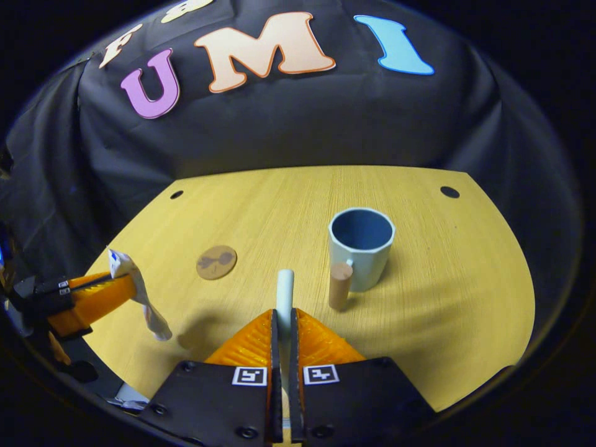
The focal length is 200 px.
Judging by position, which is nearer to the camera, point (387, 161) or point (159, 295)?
point (159, 295)

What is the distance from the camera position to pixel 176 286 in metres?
0.30

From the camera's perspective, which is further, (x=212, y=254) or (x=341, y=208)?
(x=341, y=208)

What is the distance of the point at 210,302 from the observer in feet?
0.89

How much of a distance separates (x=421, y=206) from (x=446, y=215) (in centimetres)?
6.4

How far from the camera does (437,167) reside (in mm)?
521

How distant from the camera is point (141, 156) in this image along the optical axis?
50.1 centimetres

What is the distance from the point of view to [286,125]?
510 millimetres

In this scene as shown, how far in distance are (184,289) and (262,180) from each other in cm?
41.5

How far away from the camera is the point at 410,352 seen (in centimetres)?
16.8

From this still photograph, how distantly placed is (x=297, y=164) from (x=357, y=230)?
0.41 m

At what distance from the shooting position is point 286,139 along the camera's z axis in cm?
54.2

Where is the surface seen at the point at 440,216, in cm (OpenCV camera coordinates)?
(31.2, -2.0, 35.3)

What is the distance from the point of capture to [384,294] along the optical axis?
24.8cm

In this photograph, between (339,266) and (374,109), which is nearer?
(339,266)

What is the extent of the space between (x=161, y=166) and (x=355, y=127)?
2.143 ft

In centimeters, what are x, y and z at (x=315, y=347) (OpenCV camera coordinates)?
(1.0, 7.4, 8.6)

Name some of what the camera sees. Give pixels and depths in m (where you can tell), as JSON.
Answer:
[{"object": "pale blue cup", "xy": [361, 248]}, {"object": "toothpaste", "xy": [142, 297], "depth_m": 0.151}, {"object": "white toothbrush", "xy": [285, 288], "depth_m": 0.141}, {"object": "round brown coaster", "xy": [216, 262], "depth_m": 0.335}]
